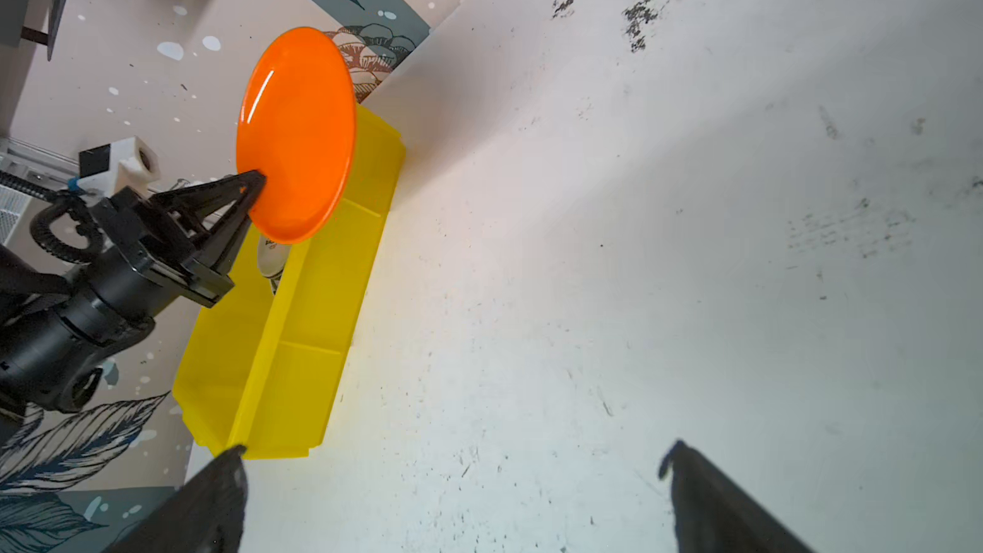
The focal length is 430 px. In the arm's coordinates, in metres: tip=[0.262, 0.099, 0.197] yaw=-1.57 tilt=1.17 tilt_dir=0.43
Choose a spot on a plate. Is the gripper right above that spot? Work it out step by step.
Plate: at (297, 136)
Spot straight below the gripper: (724, 485)
Gap right in the image ≈ -0.200 m
Gap up in the image ≈ 0.224 m
Image right, in the arm's axes = (cos(yaw), sin(yaw)) = (cos(-1.57), sin(-1.57)) = (0.001, -1.000)
Image up, in the arm's axes = (-sin(yaw), cos(yaw)) = (1.000, 0.001)
Move = gap right * image right + gap up * image up = -0.200 * (0.001, -1.000) + 0.224 * (1.000, 0.001) = (0.224, 0.200) m
Goal = tip + move = (0.262, 0.099) + (0.224, 0.200) = (0.486, 0.299) m
Length of the move = sqrt(0.224^2 + 0.200^2) = 0.300 m
Lined up (within 0.02 m)? 0.300 >= 0.02, so no
